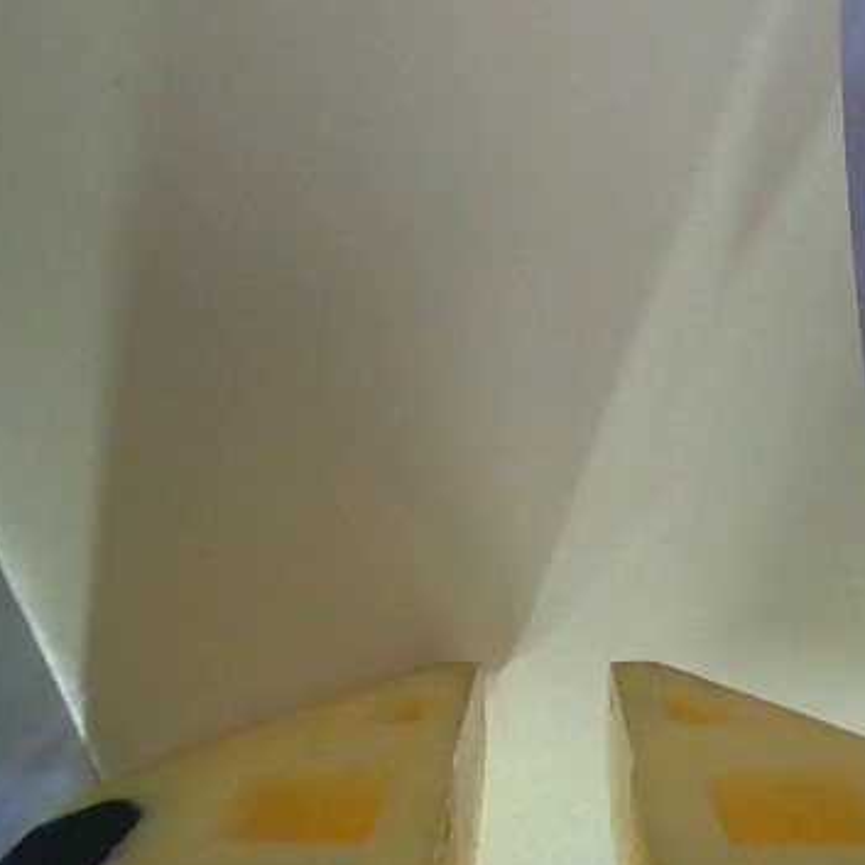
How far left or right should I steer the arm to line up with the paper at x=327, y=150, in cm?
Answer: left by 1.5 cm
